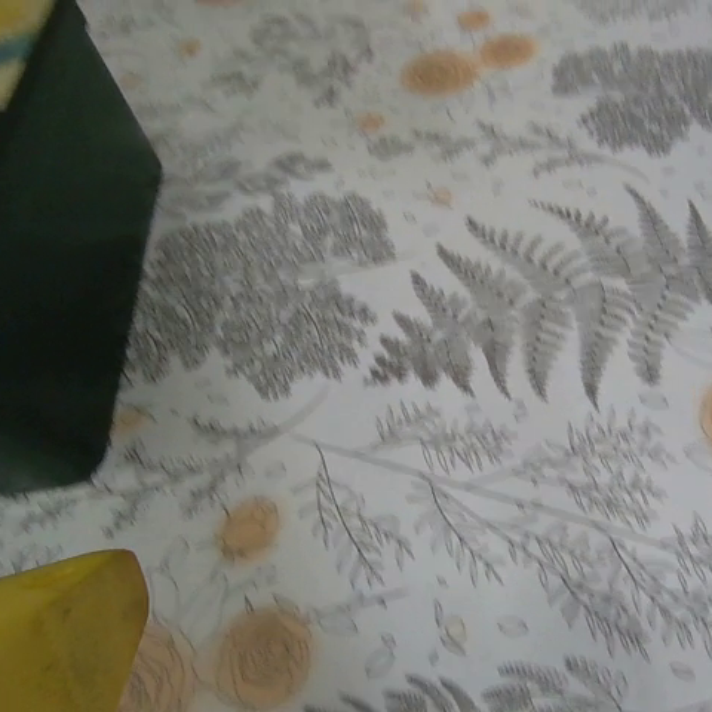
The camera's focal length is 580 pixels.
For alignment with the painted box at 30,252, the direction of travel is left.
In the gripper's frame, the painted box at 30,252 sits relative to its pointing line, up or down, at 1.0 inches up.
The painted box at 30,252 sits 7.0 inches from the camera.
